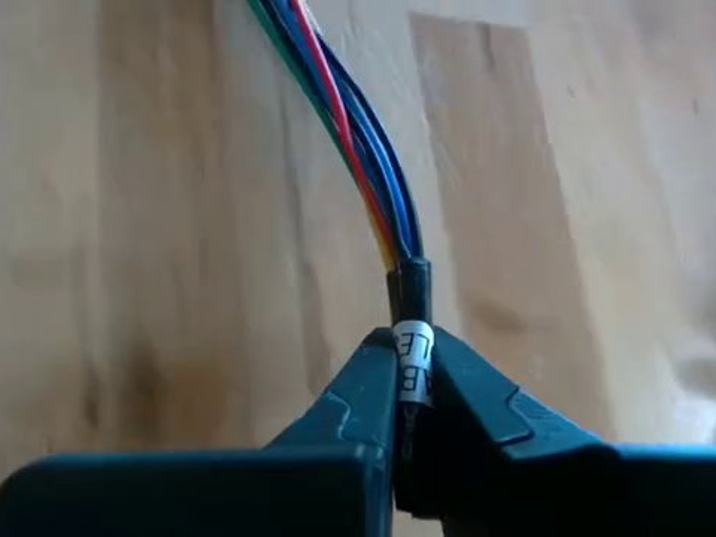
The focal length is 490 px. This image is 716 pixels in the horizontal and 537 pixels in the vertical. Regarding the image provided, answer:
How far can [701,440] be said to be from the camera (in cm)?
14.2

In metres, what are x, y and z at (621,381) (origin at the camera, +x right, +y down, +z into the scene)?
(0.077, 0.033, 0.138)

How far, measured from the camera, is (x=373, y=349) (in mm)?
90

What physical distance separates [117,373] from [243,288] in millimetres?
32

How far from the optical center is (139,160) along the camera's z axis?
4.51 inches

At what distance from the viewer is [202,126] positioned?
12.1 cm

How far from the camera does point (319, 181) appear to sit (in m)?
0.13

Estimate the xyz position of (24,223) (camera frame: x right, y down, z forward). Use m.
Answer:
(-0.072, -0.010, 0.104)

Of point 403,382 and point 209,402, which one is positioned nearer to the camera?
point 403,382

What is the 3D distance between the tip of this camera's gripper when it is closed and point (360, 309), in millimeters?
19

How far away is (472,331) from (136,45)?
0.370ft

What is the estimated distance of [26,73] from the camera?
11.2 centimetres

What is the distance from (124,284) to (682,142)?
0.616 feet

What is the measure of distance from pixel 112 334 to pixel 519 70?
0.14 meters

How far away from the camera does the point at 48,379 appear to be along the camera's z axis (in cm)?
9.8

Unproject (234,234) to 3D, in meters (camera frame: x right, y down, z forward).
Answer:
(-0.029, -0.008, 0.117)

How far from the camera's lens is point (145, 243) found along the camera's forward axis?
0.11 metres

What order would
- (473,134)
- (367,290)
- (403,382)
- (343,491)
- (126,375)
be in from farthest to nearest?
(473,134) → (367,290) → (126,375) → (403,382) → (343,491)

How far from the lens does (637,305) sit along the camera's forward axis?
0.15m

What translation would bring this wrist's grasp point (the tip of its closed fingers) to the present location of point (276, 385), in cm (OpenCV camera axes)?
(-3.1, 0.8, 0.2)

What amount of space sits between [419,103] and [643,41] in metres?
0.10

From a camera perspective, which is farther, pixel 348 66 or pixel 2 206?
pixel 348 66

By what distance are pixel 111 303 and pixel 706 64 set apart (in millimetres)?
226

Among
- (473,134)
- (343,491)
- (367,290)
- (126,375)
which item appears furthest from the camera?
(473,134)

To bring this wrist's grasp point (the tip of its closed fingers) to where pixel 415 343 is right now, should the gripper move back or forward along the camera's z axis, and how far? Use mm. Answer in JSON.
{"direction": "back", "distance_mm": 18}

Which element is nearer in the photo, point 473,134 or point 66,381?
point 66,381

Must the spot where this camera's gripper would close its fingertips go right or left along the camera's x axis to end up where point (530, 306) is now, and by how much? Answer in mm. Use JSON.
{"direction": "right", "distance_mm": 36}
